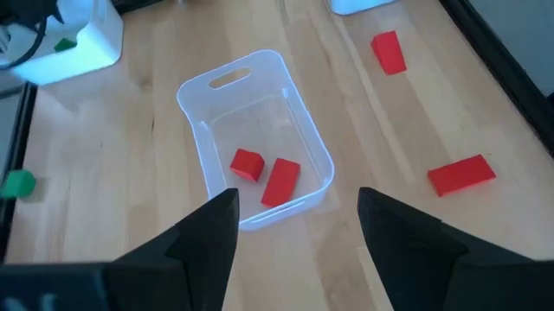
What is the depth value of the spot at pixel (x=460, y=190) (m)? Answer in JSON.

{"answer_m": 0.308}

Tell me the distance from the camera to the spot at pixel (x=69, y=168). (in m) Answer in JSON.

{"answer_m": 0.435}

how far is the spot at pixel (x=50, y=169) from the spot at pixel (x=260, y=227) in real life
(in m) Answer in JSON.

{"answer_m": 0.362}

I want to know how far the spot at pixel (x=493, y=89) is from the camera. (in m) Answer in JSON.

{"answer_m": 0.357}

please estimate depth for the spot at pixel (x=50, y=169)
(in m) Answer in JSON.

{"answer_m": 0.442}

